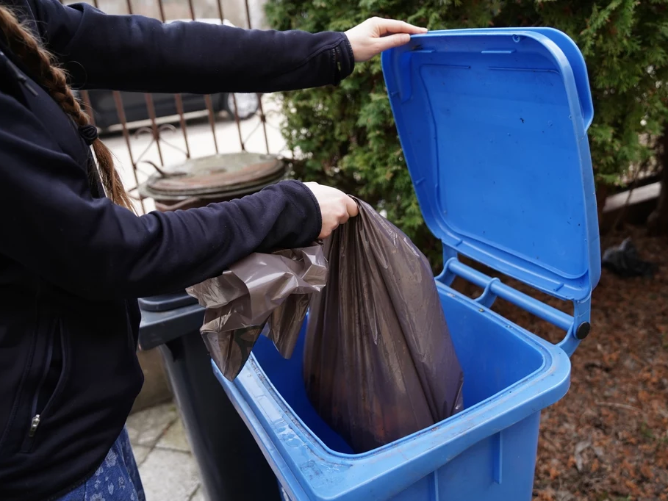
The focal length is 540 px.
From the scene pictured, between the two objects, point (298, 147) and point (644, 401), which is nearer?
point (644, 401)

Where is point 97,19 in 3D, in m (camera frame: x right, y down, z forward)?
(-0.52, -0.51, 1.19)

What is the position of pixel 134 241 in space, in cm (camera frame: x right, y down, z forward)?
(-30, -1, 81)

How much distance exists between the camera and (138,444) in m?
2.83

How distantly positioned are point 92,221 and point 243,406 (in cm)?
73

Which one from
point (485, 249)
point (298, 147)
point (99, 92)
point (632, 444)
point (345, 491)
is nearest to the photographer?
point (345, 491)

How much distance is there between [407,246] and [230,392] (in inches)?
23.7

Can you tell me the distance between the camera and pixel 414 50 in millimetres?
1487

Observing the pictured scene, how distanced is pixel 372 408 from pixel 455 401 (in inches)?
9.7

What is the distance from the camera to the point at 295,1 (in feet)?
8.89

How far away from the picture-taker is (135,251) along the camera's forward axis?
0.82 metres

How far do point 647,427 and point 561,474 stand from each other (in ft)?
1.58

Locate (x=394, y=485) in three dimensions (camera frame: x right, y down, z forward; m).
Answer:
(0.12, 0.45, 1.05)

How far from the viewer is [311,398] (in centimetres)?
157

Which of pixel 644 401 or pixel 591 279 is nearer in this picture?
pixel 591 279

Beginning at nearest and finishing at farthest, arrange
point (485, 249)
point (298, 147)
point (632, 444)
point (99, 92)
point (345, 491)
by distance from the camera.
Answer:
point (345, 491) → point (485, 249) → point (632, 444) → point (298, 147) → point (99, 92)

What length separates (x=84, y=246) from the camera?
774 mm

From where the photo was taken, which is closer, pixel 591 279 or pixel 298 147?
pixel 591 279

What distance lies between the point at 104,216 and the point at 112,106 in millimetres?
6304

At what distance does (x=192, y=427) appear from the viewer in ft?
6.26

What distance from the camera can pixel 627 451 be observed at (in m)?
2.25

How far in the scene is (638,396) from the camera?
8.25 feet

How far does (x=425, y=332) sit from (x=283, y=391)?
604 millimetres
